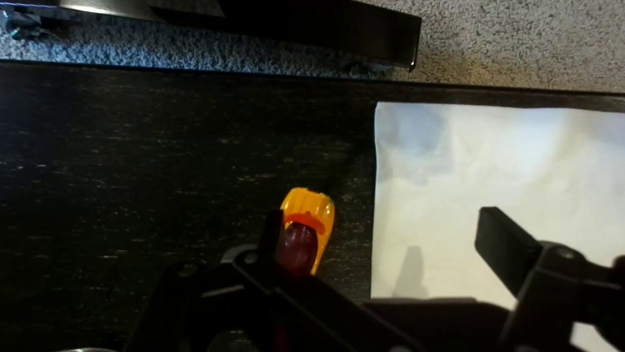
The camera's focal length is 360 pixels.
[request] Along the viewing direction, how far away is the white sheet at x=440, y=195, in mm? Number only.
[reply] 214
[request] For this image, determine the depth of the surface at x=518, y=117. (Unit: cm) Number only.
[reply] 22
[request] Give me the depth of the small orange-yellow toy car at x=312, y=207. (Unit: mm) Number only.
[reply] 187
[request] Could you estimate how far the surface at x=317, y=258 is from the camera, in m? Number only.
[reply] 0.19
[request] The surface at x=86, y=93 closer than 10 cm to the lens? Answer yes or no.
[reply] no
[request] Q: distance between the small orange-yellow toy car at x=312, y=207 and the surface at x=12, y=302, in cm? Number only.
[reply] 18
